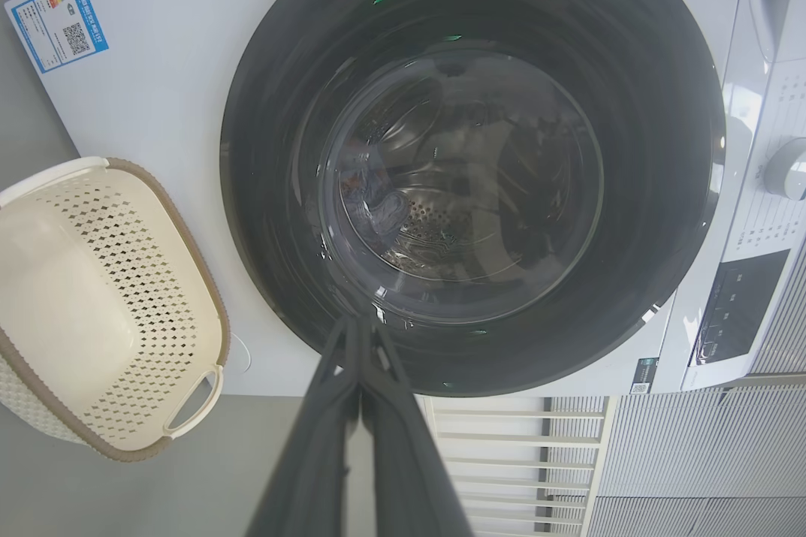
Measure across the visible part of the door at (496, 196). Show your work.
True span ≈ 45.0 cm
Edges: (223, 196), (717, 196)
Span in pixels = 717 - 223 = 494 px
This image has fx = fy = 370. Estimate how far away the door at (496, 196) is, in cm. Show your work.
Depth = focal length × true span / span in pixels = 370 × 45.0 / 494 = 33.7 cm
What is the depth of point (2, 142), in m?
0.375
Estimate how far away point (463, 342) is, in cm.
42.7
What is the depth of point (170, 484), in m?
0.533
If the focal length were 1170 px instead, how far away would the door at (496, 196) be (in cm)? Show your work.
Depth = focal length × true span / span in pixels = 1170 × 45.0 / 494 = 106.6 cm
